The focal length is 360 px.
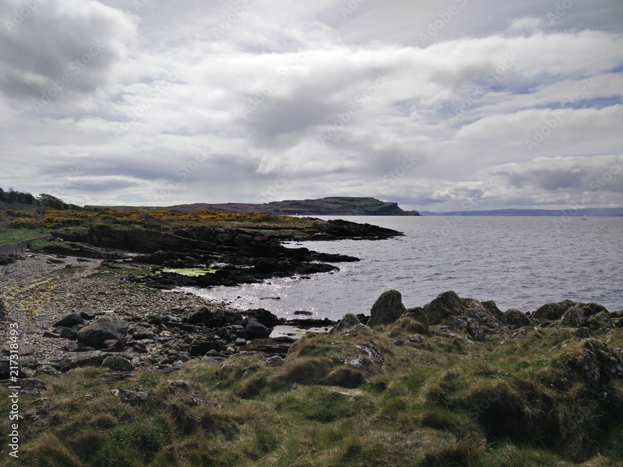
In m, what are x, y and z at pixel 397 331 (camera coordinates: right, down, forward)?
(3.75, 4.30, 15.94)

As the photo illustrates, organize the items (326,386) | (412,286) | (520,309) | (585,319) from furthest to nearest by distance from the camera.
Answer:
(412,286)
(520,309)
(585,319)
(326,386)

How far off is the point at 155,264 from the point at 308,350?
1474 inches

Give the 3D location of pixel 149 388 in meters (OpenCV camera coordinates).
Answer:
(-3.46, 3.31, 7.75)

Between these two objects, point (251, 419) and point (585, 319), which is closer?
point (251, 419)

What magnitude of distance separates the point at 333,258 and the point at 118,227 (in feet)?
109

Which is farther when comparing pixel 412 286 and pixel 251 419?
pixel 412 286

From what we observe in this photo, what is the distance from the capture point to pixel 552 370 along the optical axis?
7973 mm

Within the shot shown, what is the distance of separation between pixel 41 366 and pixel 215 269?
32.8 m

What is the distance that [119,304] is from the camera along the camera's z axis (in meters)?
24.7

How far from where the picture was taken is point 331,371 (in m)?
10.4

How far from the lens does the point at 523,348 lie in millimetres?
12094

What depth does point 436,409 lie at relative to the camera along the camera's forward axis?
7672 millimetres

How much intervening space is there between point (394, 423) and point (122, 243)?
54.0 m

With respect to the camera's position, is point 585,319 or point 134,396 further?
point 585,319

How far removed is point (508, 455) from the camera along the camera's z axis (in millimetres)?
6562

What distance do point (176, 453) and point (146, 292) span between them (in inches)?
1010

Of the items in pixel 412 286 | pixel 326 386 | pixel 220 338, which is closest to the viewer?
pixel 326 386

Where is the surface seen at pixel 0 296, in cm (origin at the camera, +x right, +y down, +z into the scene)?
(-1880, 379, 2203)

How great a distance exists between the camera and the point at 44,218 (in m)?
64.5

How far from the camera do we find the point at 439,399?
7.99 m

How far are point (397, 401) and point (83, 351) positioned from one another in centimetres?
1308

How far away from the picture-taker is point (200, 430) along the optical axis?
7258mm
